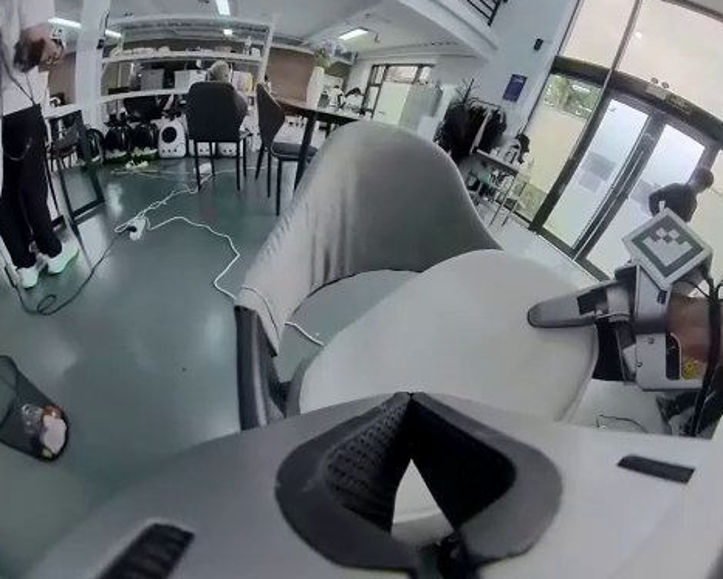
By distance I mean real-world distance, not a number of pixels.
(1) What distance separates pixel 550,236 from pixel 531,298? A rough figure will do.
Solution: 3.6 m
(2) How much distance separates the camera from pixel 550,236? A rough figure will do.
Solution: 2.7 m
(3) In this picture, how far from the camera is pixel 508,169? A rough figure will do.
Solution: 2.2 m
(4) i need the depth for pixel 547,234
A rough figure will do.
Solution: 2.7 m
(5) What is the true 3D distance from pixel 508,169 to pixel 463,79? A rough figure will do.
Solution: 2.4 m
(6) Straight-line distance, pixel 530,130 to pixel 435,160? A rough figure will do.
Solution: 3.9 m
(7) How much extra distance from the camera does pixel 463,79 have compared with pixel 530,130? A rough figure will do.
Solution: 0.4 m
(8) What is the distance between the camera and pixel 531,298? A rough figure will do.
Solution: 0.2 m
